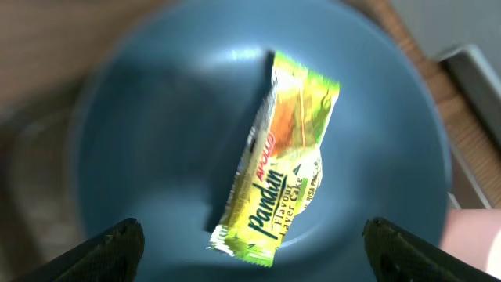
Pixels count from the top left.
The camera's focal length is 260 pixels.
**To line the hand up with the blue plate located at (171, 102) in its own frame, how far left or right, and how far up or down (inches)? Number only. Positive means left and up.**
+2.0, +0.9

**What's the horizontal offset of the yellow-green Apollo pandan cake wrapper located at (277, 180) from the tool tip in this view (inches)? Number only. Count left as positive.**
-0.6

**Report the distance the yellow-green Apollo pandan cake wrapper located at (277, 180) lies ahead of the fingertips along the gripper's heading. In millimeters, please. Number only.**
61

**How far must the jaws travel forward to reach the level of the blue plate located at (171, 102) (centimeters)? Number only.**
8.7

